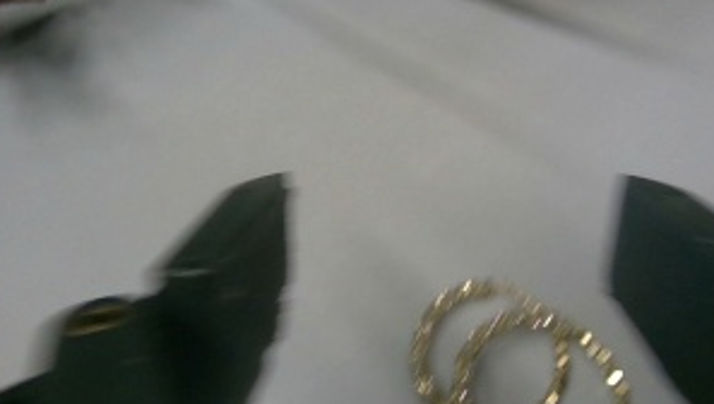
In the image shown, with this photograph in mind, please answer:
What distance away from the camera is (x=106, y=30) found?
342 mm

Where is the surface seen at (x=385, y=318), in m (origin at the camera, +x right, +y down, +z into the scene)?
(0.009, 0.036, 0.163)

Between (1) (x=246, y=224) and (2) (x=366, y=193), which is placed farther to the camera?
(2) (x=366, y=193)

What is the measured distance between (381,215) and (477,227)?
0.115 ft

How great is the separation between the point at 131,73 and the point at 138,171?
87 mm

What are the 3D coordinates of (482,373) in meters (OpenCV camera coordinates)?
(0.035, 0.047, 0.144)

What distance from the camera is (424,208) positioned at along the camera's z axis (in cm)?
18.5

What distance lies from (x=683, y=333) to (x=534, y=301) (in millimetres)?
81

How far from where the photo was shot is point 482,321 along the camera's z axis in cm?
15.3

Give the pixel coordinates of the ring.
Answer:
(515, 373)

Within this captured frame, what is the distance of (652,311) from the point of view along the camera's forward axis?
0.262 ft

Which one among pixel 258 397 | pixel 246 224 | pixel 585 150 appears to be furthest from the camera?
pixel 585 150

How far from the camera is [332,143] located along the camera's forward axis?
0.720 ft

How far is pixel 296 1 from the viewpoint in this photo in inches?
12.03

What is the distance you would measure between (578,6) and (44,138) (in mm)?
274

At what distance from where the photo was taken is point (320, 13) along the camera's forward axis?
0.950 ft

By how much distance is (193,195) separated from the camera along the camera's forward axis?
0.725 ft

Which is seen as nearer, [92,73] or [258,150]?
[258,150]
